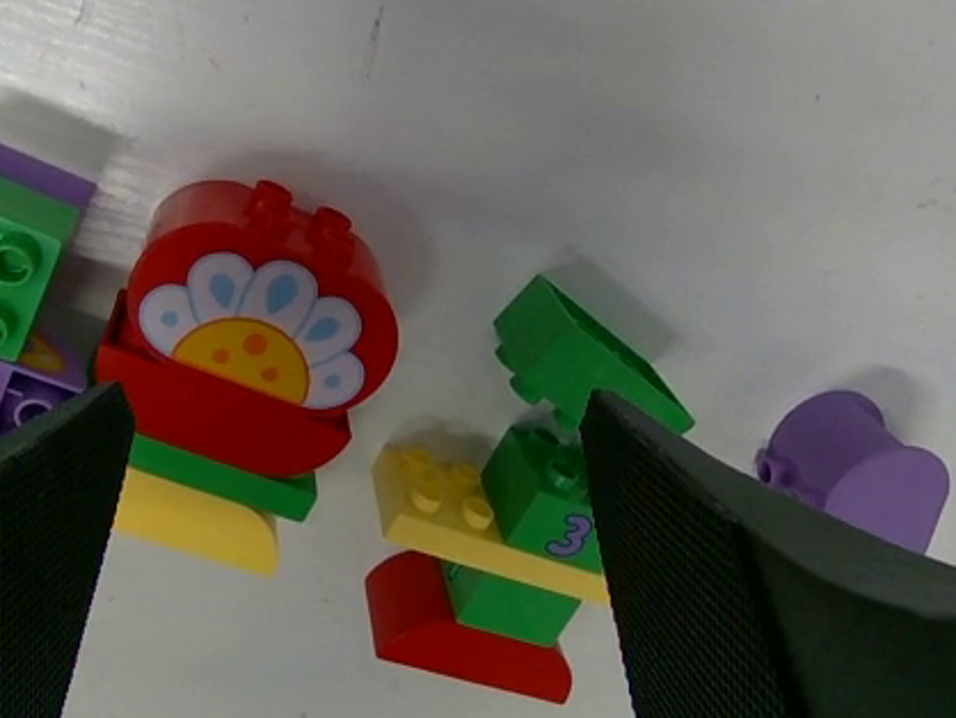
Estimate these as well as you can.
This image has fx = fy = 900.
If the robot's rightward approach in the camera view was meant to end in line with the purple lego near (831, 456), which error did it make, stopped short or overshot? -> Stopped short.
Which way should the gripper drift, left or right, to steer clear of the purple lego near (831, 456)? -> Left.
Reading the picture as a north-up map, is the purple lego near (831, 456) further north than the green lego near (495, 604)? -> Yes.
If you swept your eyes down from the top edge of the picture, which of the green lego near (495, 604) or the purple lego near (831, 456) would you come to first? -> The purple lego.
